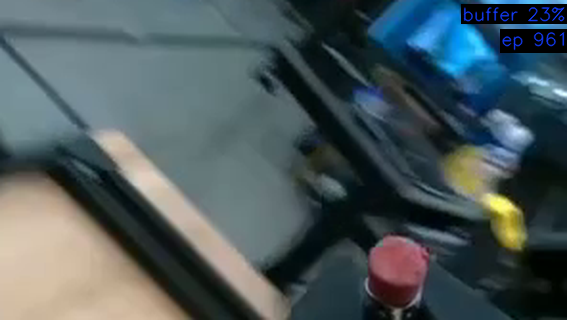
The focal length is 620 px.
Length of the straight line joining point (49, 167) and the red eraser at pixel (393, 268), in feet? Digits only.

2

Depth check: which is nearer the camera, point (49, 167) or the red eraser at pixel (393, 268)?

red eraser at pixel (393, 268)

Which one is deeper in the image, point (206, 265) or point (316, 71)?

point (316, 71)

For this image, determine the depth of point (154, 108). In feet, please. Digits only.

10

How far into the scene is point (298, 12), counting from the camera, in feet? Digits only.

18

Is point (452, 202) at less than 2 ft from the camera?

No

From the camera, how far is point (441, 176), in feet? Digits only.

4

